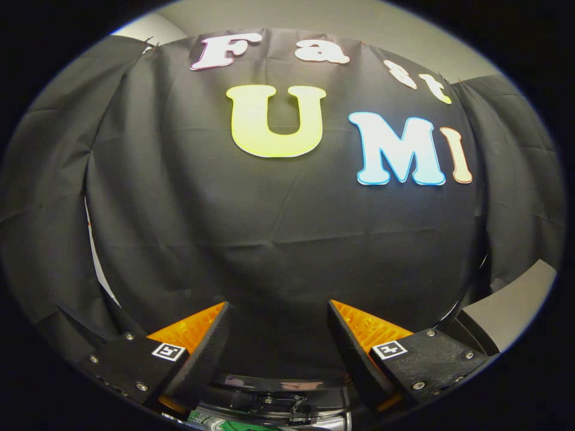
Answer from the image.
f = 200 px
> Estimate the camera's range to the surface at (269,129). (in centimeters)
~54.5 centimeters.
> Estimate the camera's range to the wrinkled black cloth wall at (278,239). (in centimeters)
~54.2 centimeters.
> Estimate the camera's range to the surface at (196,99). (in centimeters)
~47.5 centimeters.
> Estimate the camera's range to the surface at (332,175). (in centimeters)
~56.6 centimeters.
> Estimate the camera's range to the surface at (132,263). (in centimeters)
~42.0 centimeters.
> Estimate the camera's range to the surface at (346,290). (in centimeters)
~56.7 centimeters.
